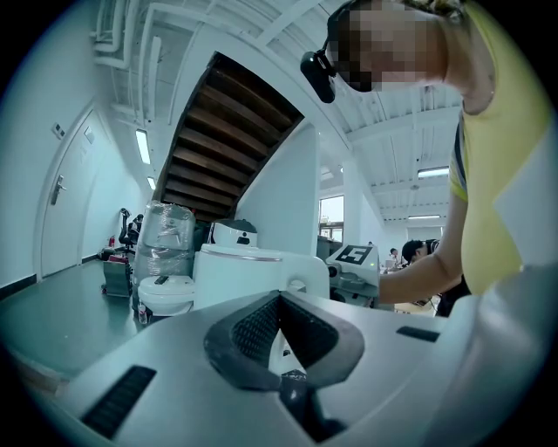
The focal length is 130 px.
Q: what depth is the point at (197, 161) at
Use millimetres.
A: It's 1508 mm away.
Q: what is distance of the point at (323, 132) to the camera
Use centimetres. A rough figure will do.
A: Close to 148 cm.
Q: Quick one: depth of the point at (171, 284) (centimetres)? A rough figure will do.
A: Roughly 72 cm.
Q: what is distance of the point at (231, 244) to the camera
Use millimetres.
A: I'd say 1371 mm.
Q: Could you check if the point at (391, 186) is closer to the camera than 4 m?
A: Yes
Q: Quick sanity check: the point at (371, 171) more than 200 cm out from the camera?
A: Yes
